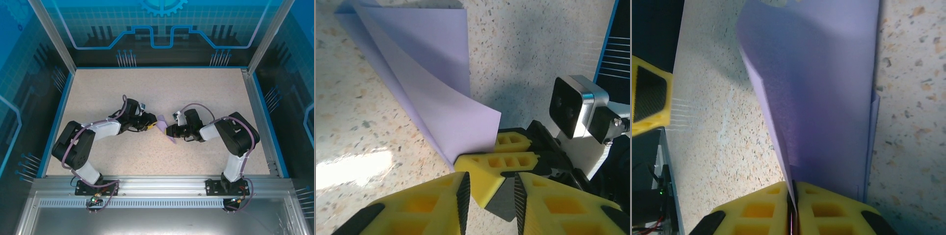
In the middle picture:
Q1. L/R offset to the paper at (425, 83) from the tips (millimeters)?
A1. Left: 41 millimeters

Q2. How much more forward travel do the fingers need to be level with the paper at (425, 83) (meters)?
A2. ~0.052 meters

